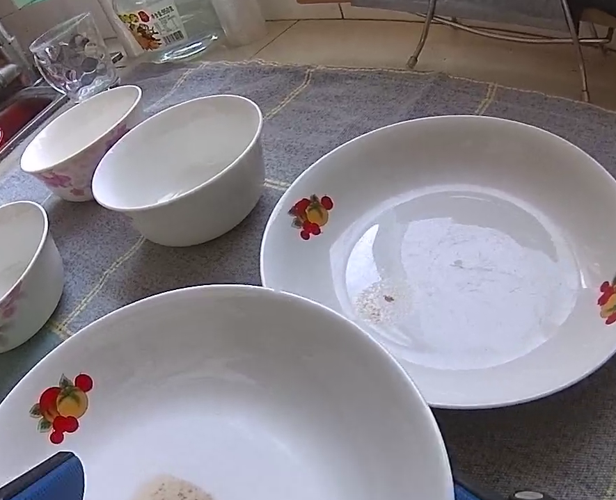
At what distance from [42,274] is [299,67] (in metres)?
0.28

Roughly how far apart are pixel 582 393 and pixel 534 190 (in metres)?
0.11

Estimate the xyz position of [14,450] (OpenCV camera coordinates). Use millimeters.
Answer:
(-105, 69, 154)

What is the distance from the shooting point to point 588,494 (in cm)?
16.0

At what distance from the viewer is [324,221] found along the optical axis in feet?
0.90

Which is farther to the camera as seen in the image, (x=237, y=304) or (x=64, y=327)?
(x=64, y=327)

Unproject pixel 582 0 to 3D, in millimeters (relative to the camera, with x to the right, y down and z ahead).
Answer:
(193, -181, 296)

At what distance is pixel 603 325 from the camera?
18.6cm

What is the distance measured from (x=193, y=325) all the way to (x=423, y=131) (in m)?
0.18

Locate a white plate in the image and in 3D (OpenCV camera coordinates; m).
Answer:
(255, 407), at (-0.016, 0.050, 0.159)

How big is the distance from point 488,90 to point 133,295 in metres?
0.29

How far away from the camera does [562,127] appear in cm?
31.0

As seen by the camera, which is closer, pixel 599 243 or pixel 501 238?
pixel 599 243

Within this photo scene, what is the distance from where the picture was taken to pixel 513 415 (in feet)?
0.63

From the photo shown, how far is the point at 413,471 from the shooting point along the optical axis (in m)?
0.12

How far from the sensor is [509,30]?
16.74 inches

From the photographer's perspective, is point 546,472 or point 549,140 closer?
point 546,472

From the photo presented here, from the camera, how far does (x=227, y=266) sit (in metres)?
0.29
